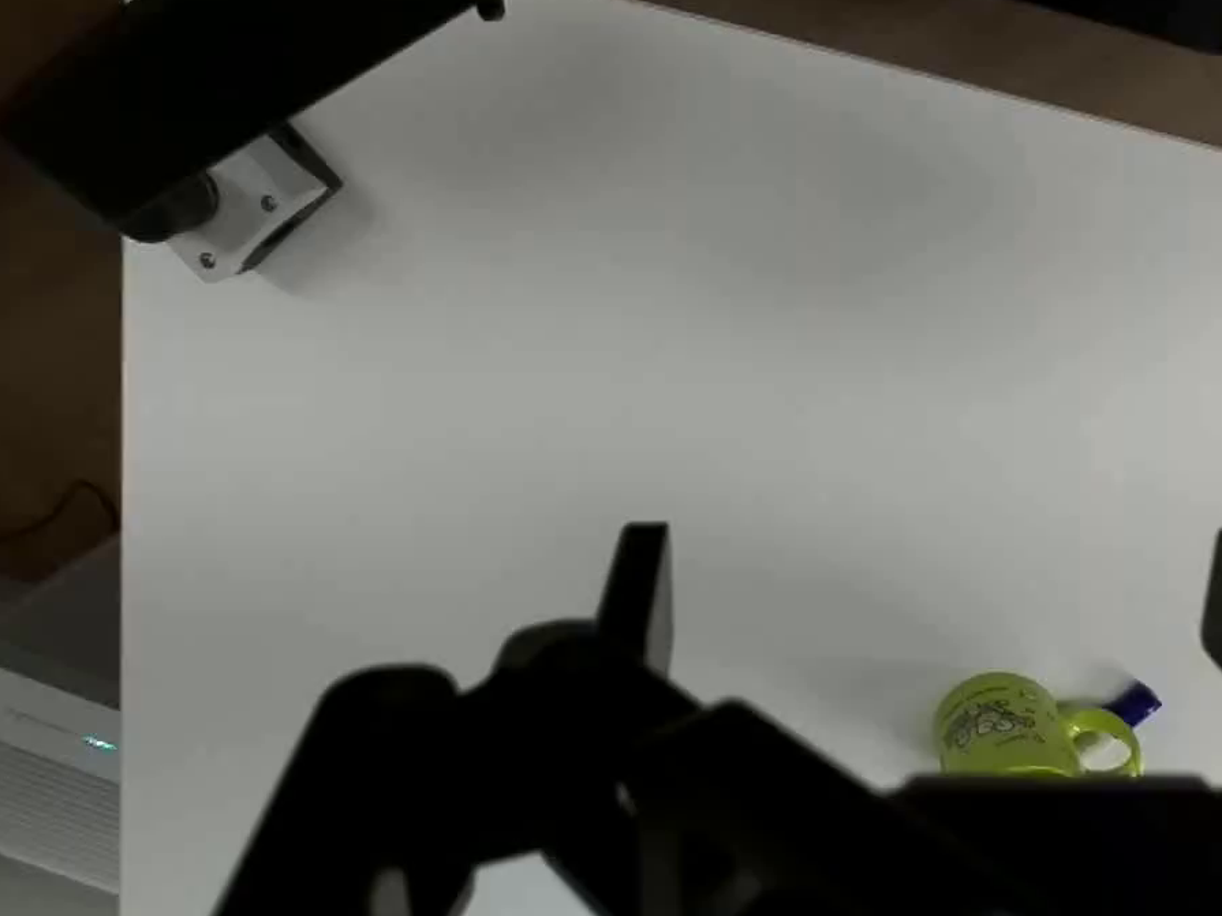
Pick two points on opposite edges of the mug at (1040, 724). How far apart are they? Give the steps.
True size ≈ 12.3 cm
Endpoints: (934, 721), (1129, 728)
Size in pixels = √((1129 − 934)² + (728 − 721)²) = 195 px
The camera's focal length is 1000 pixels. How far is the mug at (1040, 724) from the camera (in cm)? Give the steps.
Distance from the camera = focal length × true size ÷ size in pixels = 1000 × 12.3 ÷ 195 = 63.1 cm
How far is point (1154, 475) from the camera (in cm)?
60.9
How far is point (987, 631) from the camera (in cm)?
65.4
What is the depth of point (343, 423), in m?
0.626
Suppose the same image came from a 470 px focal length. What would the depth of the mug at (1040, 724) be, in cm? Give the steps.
Distance from the camera = focal length × true size ÷ size in pixels = 470 × 12.3 ÷ 195 = 29.6 cm
